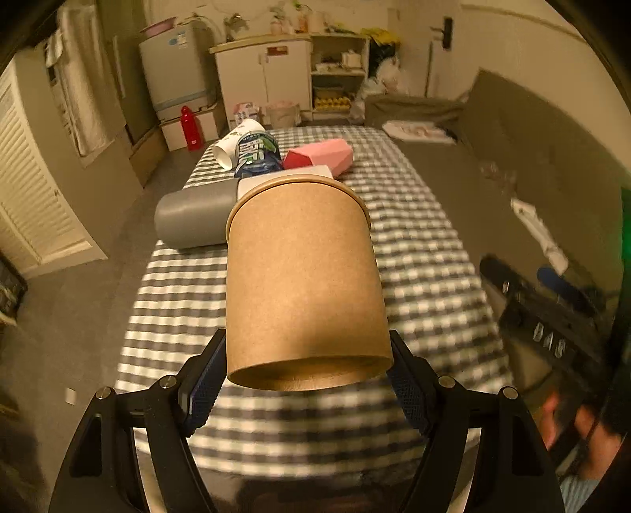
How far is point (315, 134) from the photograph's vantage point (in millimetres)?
454

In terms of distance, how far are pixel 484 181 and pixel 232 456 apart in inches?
41.51

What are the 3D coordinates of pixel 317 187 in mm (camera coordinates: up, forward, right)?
(38, 108, 5)

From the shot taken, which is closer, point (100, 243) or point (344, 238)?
point (344, 238)

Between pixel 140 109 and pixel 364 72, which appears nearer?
pixel 140 109

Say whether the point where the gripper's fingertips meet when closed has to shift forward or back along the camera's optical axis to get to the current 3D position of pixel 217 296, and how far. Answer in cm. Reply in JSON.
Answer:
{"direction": "forward", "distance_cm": 10.0}

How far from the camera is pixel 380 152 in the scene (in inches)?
15.68

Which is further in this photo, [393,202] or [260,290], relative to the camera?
[393,202]

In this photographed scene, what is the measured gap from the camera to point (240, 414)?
162 millimetres

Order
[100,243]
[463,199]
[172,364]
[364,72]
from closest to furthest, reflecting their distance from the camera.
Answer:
[172,364], [463,199], [100,243], [364,72]

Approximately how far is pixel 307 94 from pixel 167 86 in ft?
3.699

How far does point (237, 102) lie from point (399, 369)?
210.5 centimetres

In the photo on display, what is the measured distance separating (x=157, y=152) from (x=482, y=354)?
2.167 m

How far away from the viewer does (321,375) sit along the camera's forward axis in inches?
4.82

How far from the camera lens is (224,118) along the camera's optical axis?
5.693 feet

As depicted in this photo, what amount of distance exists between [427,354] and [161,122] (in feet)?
7.282

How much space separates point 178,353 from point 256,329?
163mm

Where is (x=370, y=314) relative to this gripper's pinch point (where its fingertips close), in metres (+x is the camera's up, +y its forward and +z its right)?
(0.018, -0.043, 0.024)

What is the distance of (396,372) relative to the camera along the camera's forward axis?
9.2cm

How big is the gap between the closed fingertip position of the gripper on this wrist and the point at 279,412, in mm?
84

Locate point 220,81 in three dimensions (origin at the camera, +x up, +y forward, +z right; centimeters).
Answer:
(147.8, 138.5, -67.3)

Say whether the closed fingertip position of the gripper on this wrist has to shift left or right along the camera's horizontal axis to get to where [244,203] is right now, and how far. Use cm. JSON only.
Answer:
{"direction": "left", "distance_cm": 3.1}

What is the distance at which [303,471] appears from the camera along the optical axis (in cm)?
13.5

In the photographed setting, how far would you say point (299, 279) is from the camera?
0.281 ft

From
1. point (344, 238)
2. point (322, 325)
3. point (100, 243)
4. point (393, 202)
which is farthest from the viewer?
point (100, 243)

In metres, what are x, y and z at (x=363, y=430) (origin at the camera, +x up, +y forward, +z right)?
(-0.122, 0.152, 0.043)

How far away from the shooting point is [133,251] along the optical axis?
984 mm
